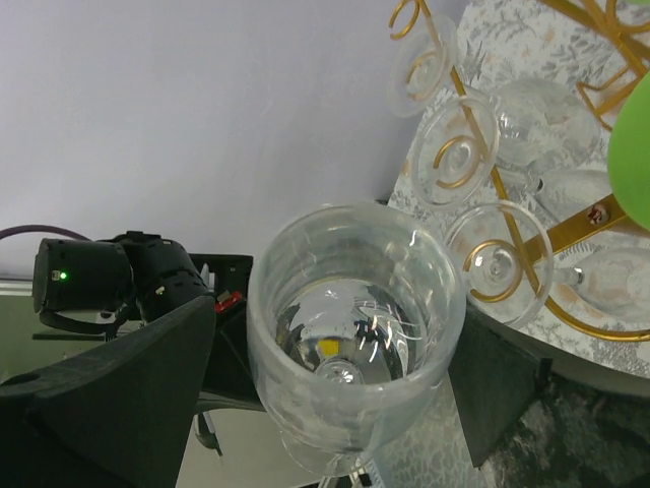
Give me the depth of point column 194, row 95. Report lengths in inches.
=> 29.0 inches
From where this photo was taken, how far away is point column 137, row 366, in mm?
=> 82 millimetres
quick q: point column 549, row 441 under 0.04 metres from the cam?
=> No
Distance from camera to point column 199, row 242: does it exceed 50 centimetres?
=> Yes
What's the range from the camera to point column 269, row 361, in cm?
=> 10.5 centimetres
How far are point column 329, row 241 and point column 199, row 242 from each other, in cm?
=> 82.8 centimetres
